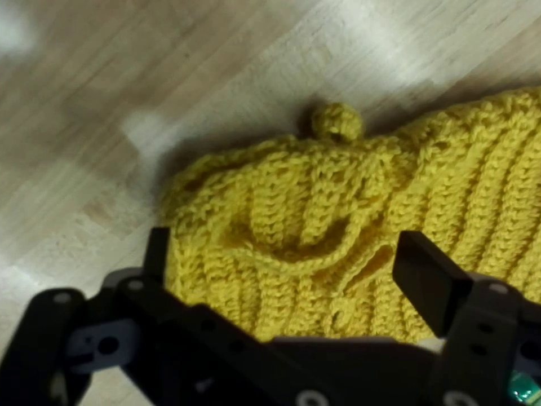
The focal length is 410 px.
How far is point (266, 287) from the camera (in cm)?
20.4
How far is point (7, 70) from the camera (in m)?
0.145
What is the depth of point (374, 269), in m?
0.215
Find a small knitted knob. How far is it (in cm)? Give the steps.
Location: (335, 117)
Endpoints: (311, 122), (362, 122)
Size in pixels = 362 - 311 = 51 px
Real size ~ 2.2 cm
Distance from the camera = focal length * real size / size in pixels = 410 * 2.2 / 51 = 17.7 cm
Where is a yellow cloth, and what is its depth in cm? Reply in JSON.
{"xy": [288, 210], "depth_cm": 19.1}
